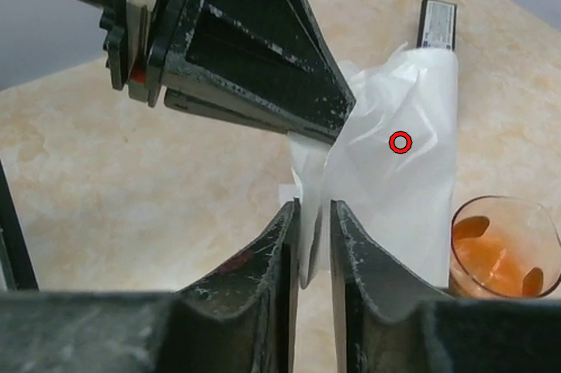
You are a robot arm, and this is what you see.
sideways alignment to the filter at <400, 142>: Right: 3.5 cm.
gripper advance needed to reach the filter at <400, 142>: 4.1 cm.
